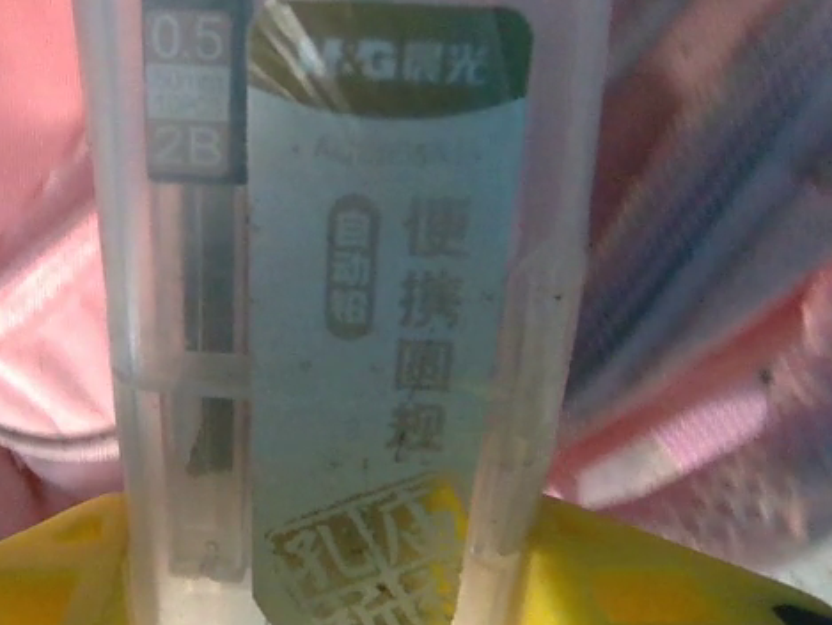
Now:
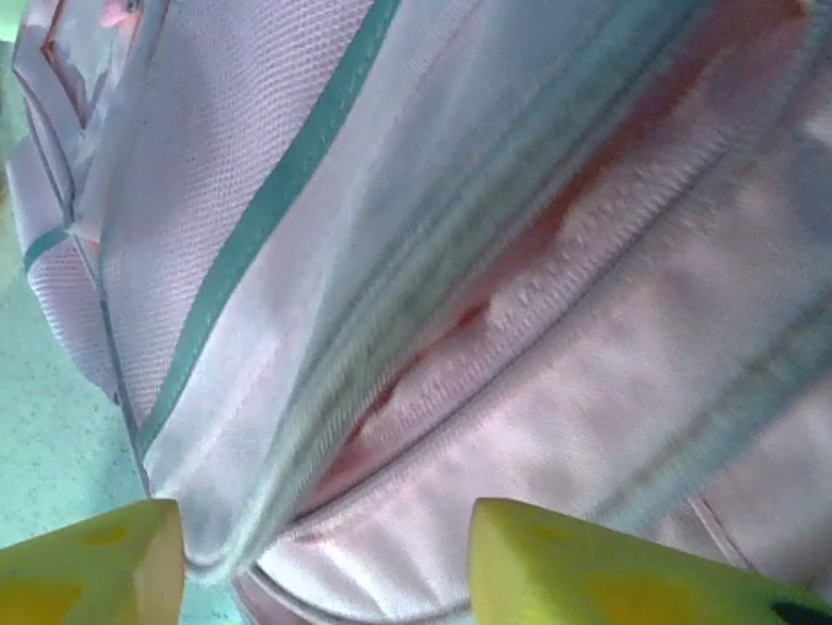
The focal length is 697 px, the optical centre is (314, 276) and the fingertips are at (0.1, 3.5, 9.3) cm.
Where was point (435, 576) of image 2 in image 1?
[105, 395]
